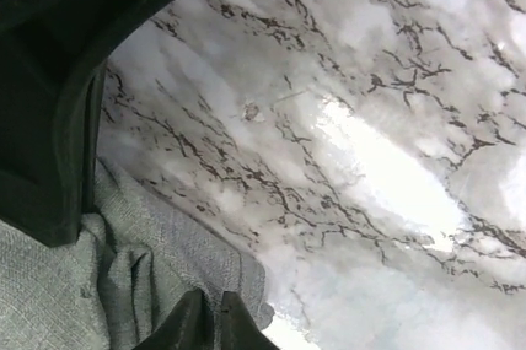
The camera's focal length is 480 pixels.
Quick one: depth of the cloth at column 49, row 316? No need to be exact. Tell me briefly.

The depth is 6 inches.

By how much, and which way, is the cloth off to the side of the gripper? No need to be exact. Tell me briefly.

Best guess: 2 inches to the left.

